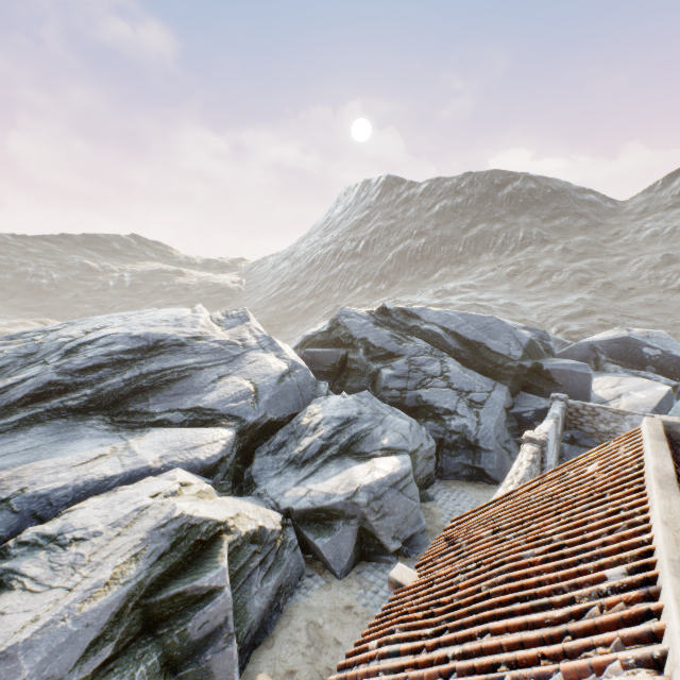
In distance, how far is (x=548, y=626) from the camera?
283 cm

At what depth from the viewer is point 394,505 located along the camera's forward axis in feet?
35.1

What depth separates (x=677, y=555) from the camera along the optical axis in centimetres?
255

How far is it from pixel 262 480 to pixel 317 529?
2906 mm

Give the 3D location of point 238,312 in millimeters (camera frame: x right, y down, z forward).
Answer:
(-6067, -1620, 20328)

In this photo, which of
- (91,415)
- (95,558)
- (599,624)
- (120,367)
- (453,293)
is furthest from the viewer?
(453,293)

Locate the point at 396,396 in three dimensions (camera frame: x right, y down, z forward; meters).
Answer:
(2.77, 2.77, 16.58)

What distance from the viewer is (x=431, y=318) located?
21.2 metres

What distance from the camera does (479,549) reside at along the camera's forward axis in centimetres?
519

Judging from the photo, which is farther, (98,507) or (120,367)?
(120,367)

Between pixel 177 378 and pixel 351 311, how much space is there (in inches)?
437

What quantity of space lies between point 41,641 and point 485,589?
6.42 meters

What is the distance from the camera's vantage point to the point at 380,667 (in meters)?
3.90

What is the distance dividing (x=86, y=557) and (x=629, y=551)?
27.8 feet

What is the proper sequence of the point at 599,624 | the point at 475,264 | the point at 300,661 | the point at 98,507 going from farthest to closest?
the point at 475,264 > the point at 98,507 > the point at 300,661 > the point at 599,624

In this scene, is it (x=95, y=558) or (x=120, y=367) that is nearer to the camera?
(x=95, y=558)

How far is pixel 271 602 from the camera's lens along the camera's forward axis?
28.0 feet

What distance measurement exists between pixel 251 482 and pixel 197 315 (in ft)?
34.6

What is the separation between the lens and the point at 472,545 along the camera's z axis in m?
5.49

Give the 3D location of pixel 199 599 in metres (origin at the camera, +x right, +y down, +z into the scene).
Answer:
(-2.67, 4.93, 6.45)

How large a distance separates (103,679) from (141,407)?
939 centimetres

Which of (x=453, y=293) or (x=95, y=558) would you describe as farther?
(x=453, y=293)

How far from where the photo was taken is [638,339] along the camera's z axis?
71.2 feet
